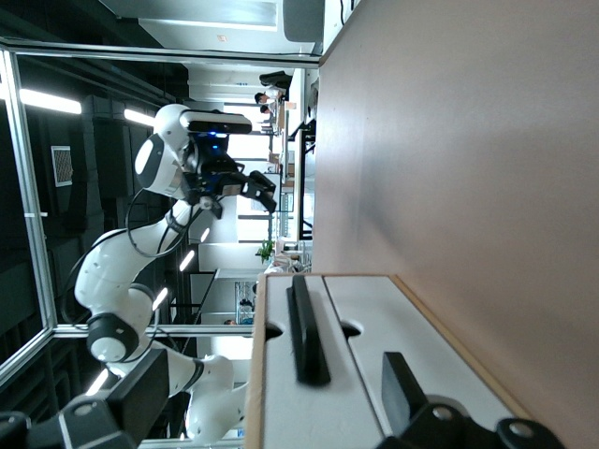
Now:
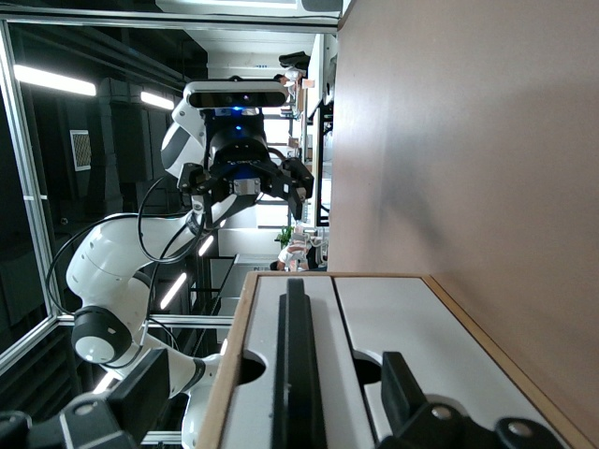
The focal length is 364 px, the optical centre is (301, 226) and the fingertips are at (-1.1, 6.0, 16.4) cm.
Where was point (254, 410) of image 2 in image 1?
[280, 354]
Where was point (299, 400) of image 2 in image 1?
[312, 336]
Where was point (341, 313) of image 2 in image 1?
[330, 300]
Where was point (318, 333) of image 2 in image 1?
[316, 311]
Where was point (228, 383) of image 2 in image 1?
[262, 339]
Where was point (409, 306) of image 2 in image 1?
[379, 295]
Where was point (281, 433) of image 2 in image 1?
[301, 358]
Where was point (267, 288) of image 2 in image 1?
[275, 284]
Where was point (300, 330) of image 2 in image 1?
[307, 306]
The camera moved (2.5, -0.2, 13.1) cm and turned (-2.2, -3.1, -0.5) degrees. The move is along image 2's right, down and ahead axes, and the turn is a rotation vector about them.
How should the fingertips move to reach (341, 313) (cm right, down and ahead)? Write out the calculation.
Same point in image 1: (330, 300)
Lens distortion: small
With the camera's turn undone = (330, 300) rotated by (2.2, 3.1, 0.5) degrees = (349, 286)
Shift in y = 286 - 313 = -27 px
Pixels from centre = 286 - 226 = 60 px
Depth = (focal length · move down - pixels from centre · move ahead) / shift = (364 · (-0.2) - 60 · 13.1) / (-27) = (-72.8 - 786) / (-27) = -858.8 / (-27) = 31.8 cm
Right of the camera = (x - centre x) · depth / focal length = (341 - 301) · 31.8 / 364 = 3.5 cm
Down from the camera = (y - centre y) · depth / focal length = (313 - 226) · 31.8 / 364 = 7.6 cm
Offset = (right, down, depth) - fingertips = (3.5, 7.6, 31.8) - (-1.1, 6.0, 16.4) = (4.6, 1.6, 15.4) cm
Between the fingers? no
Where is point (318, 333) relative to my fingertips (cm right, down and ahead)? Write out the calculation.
Same point in image 1: (316, 311)
Lens distortion: small
With the camera's turn undone = (316, 311) rotated by (2.2, 3.1, 0.5) degrees = (335, 297)
Shift in y = 297 - 333 = -36 px
Pixels from centre = 297 - 226 = 71 px
Depth = (focal length · move down - pixels from centre · move ahead) / shift = (364 · (-0.2) - 71 · 13.1) / (-36) = (-72.8 - 930.1) / (-36) = -1002.9 / (-36) = 27.9 cm
Right of the camera = (x - centre x) · depth / focal length = (318 - 301) · 27.9 / 364 = 1.3 cm
Down from the camera = (y - centre y) · depth / focal length = (333 - 226) · 27.9 / 364 = 8.2 cm
Offset = (right, down, depth) - fingertips = (1.3, 8.2, 27.9) - (-1.1, 6.0, 16.4) = (2.4, 2.2, 11.5) cm
Between the fingers? no
